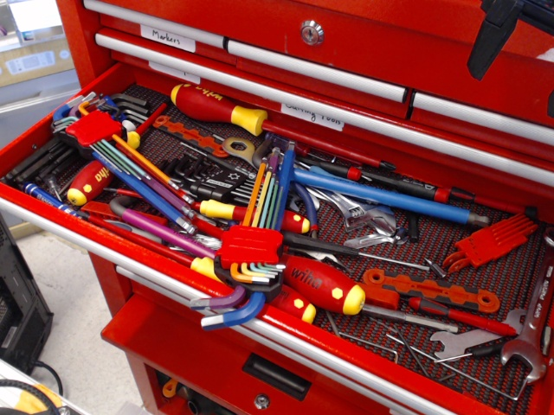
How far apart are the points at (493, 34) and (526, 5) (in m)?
0.02
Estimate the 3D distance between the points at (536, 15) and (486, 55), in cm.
3.1
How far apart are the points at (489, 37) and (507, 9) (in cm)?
1.7
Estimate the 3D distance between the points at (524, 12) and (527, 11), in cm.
0.2
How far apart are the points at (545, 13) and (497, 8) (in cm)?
2.6
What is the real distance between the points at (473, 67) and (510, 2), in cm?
4.1
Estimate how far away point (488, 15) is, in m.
0.29
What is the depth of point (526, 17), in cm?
28.8
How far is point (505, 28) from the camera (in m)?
0.29
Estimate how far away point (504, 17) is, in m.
0.28
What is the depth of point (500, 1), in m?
0.28
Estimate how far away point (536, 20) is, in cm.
28.7
